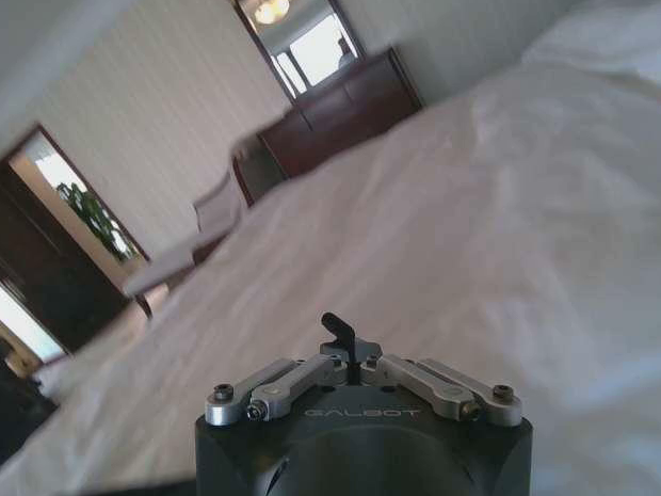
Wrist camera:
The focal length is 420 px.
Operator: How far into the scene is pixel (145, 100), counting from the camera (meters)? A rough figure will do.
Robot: 3.7
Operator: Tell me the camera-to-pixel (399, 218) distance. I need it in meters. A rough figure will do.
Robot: 0.7
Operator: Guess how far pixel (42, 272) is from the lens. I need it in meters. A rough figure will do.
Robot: 4.2
